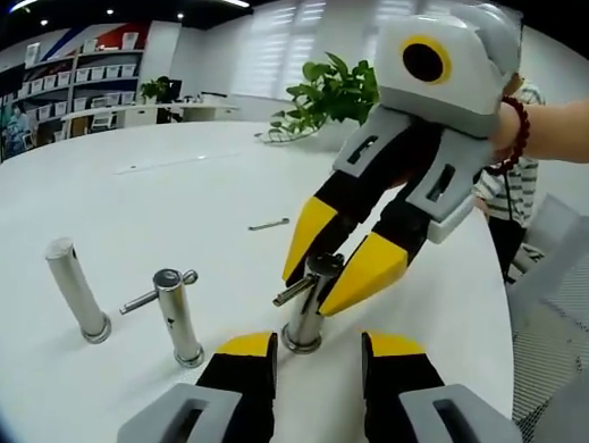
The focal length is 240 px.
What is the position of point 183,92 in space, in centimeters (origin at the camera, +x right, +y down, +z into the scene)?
(-251.0, -283.4, 435.2)

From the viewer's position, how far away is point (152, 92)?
2.483 meters

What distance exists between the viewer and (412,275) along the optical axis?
231 millimetres

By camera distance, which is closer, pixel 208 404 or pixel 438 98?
pixel 208 404

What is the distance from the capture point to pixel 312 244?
0.124 metres

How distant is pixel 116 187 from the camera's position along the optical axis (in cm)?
28.6

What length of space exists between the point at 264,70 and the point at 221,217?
3.740 m

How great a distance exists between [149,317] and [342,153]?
6.58 inches

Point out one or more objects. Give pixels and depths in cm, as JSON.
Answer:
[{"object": "cotter pin", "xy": [289, 290], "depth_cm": 10.7}]

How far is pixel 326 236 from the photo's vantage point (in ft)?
0.410

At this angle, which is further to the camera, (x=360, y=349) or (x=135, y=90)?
(x=135, y=90)

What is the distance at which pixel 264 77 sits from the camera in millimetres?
3205

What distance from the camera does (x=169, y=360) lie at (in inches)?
4.36

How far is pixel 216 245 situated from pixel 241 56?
4.445 metres

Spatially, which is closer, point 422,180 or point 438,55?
point 438,55

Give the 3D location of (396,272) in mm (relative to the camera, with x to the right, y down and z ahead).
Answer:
(47, 23, 101)

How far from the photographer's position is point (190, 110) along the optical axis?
3.346m

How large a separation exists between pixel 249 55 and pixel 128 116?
90.97 inches
